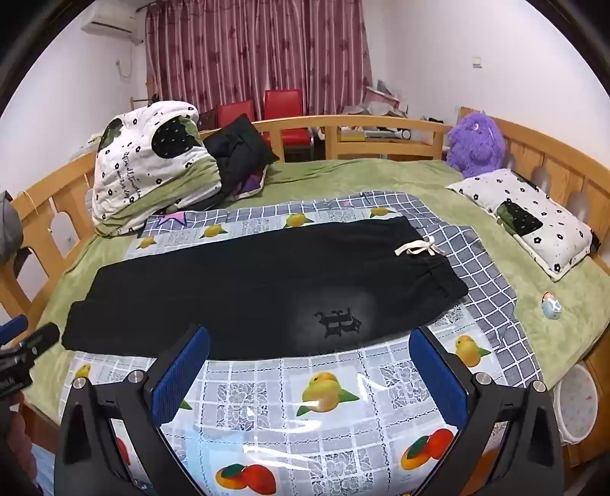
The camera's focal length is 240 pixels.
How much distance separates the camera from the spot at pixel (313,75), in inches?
72.2 in, roughly.
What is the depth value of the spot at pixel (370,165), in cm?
About 105.4 cm.
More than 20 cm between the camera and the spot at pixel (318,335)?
yes
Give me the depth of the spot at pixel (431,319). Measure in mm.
Looks like 361 mm.
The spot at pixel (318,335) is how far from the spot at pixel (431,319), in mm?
197 mm or so.
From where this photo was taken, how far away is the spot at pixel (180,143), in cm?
Roughly 65.4 cm.
